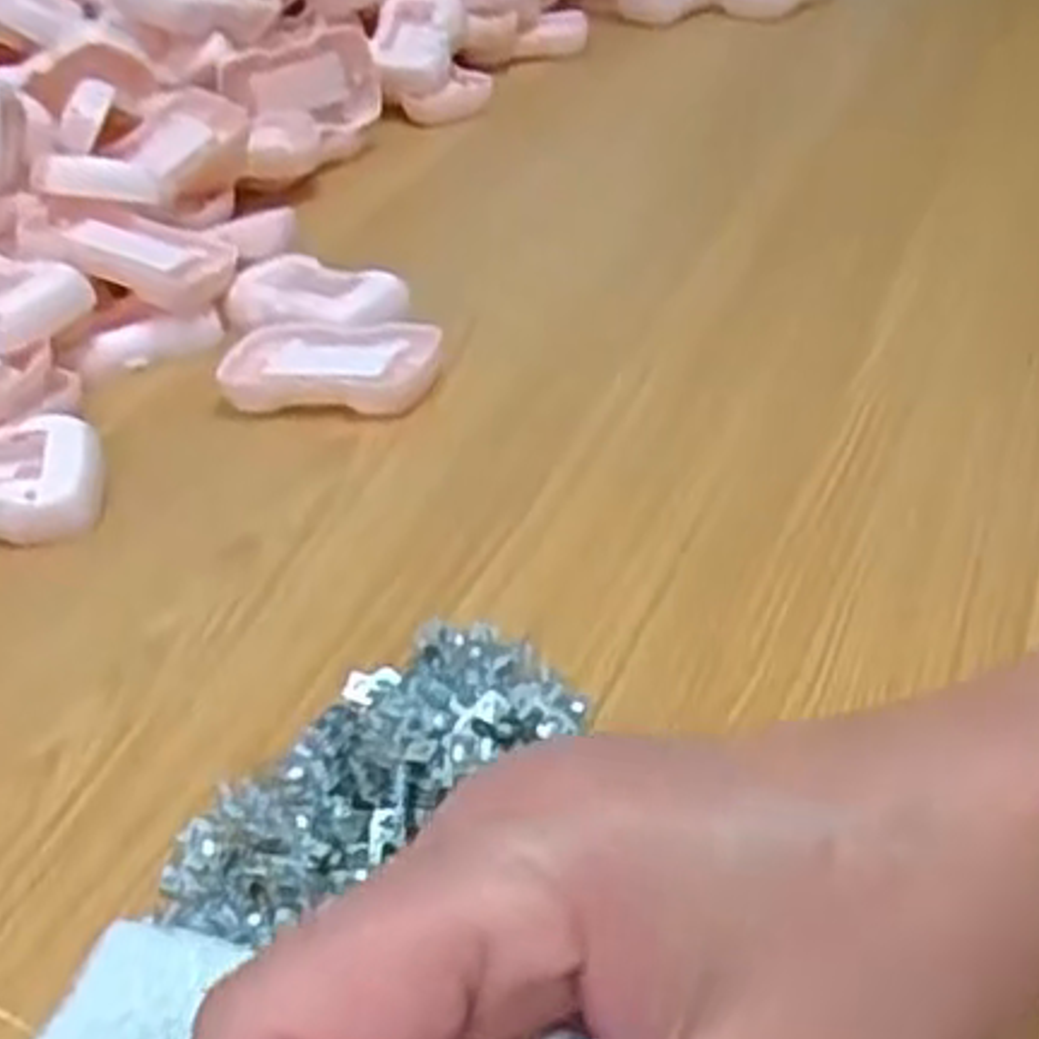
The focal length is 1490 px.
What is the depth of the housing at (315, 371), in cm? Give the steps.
Edge pixels: (215, 371), (439, 371)
Physical span ≈ 9.3 cm
Span in the image = 439 - 215 = 224 px
Depth = focal length · physical span / span in the image = 1490 · 9.3 / 224 = 61.9 cm
